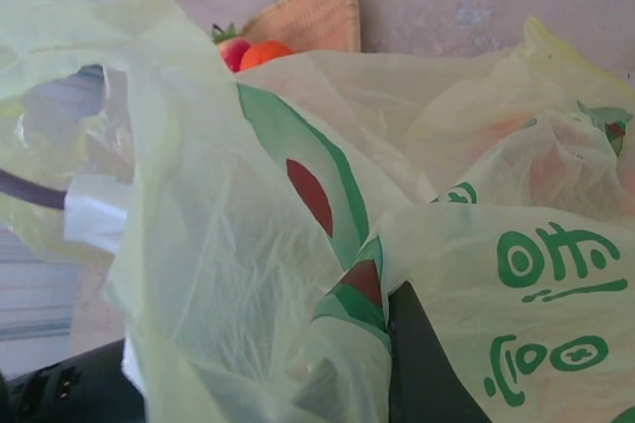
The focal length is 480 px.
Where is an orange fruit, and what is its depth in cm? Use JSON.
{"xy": [261, 49], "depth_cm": 44.9}
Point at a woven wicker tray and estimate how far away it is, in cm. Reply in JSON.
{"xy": [318, 16], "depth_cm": 46.6}
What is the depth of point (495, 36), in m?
0.35
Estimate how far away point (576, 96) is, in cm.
27.6
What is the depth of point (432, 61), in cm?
37.5
